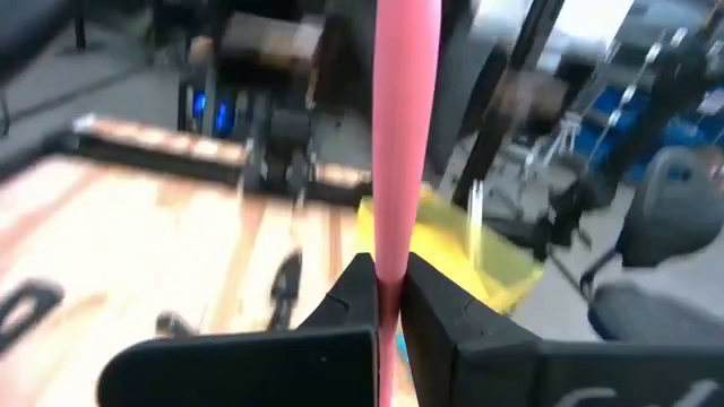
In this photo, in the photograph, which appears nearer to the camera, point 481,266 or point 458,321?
point 458,321

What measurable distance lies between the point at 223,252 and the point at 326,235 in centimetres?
16.8

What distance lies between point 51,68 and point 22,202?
3820mm

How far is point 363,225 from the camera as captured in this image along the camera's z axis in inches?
23.38

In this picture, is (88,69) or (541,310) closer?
(541,310)

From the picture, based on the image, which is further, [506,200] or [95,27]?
[95,27]

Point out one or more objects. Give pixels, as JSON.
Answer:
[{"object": "pink utensil", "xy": [403, 135]}]

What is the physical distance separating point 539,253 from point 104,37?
5.391 metres

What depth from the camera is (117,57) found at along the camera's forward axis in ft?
13.114

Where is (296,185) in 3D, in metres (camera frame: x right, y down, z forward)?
(-0.125, -0.039, 0.680)

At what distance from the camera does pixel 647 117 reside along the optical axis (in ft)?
2.150

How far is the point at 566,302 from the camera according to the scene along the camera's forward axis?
2.171 meters

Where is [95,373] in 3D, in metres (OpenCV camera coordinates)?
(-0.241, 0.149, 0.325)

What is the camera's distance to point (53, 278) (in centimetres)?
40.0

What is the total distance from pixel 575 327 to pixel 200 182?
207.4cm

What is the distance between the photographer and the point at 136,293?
411 mm

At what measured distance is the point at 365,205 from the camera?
596 mm

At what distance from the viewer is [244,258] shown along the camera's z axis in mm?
511
